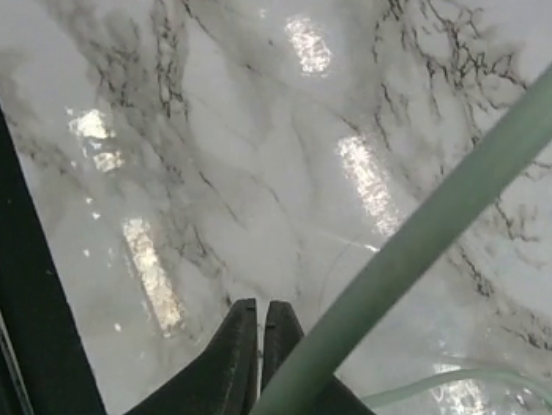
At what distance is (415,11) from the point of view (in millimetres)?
278

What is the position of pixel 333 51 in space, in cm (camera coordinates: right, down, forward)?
(2.6, -6.9, 27.8)

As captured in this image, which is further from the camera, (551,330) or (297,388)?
(551,330)

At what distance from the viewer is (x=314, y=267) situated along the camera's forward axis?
0.267 meters

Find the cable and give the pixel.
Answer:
[522, 117]

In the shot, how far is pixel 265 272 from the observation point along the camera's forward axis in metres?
0.269

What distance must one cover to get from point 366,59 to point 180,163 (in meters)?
0.094

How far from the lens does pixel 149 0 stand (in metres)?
0.286

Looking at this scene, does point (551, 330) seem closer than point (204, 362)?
No

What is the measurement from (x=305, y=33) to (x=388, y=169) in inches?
2.81

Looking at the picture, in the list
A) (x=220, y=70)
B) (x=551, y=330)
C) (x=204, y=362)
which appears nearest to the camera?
(x=204, y=362)

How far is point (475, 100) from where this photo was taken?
271 mm

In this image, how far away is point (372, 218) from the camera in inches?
10.56

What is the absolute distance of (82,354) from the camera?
0.270m

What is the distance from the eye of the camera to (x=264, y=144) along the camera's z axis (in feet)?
0.903

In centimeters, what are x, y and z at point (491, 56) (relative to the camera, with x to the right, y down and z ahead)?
(9.5, -6.7, 27.3)

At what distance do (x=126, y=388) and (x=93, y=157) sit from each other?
103mm

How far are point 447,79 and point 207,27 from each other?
110 mm
